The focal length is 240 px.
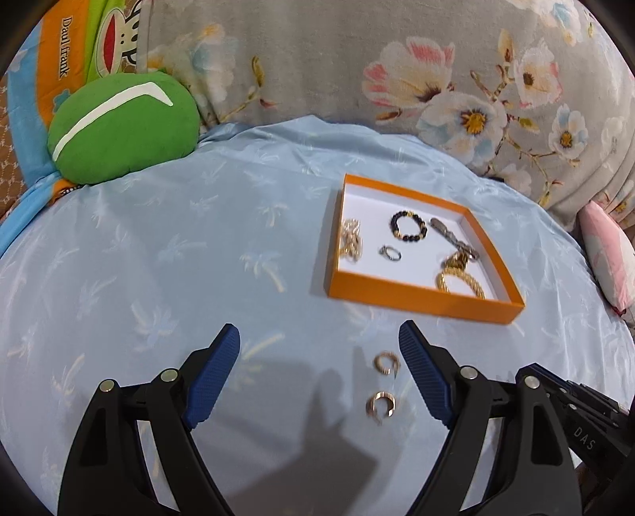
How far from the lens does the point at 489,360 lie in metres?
0.164

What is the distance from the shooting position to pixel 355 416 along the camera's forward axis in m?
0.127

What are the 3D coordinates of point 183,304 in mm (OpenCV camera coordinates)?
(-105, 36, 167)

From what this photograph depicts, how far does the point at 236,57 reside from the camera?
35.5cm

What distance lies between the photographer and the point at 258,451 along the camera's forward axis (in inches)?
4.01

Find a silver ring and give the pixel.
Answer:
(390, 251)

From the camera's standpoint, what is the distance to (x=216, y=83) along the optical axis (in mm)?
398

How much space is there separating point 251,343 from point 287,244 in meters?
0.114

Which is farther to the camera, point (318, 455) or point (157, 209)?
point (157, 209)

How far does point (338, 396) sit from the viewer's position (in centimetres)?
13.6

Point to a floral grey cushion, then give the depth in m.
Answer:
(396,71), 0.356 m

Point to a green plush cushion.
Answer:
(123, 127)

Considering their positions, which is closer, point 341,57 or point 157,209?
point 157,209

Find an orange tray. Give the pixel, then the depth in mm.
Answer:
[421,297], 186 mm

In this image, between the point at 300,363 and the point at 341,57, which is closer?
the point at 300,363

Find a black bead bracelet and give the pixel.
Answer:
(409,226)

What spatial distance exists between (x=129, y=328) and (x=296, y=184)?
0.935 feet

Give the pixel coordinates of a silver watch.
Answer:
[451,238]

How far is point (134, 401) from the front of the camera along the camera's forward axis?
2.42 inches

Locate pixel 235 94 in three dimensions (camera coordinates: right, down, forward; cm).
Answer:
(-17.9, -35.7, 42.5)

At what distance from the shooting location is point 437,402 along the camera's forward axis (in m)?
0.065

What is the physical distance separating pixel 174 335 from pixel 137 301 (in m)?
0.051

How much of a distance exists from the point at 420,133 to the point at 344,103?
181 mm
